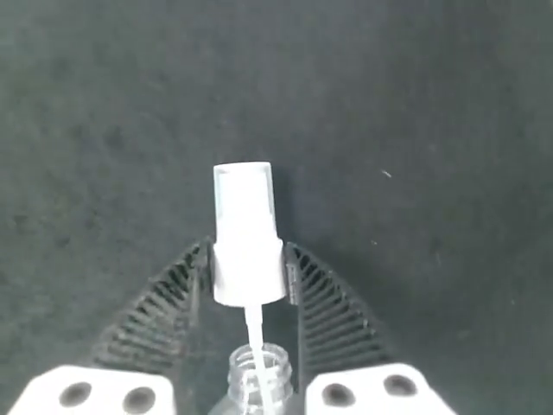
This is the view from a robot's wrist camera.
Between the surface at (454, 399) and the surface at (270, 47), the lens is nearest to the surface at (270, 47).
Between the surface at (64, 22) and the surface at (430, 273), the lens is nearest to the surface at (64, 22).
The range from the camera to the surface at (241, 317) is 14.4 centimetres.
The Euclidean distance from the surface at (270, 47) to the surface at (454, 399) measures 15.3 centimetres.
The distance between the lens and the surface at (189, 225) is 13.6 centimetres.
The camera is separated from the surface at (489, 47) by 13.8 centimetres.
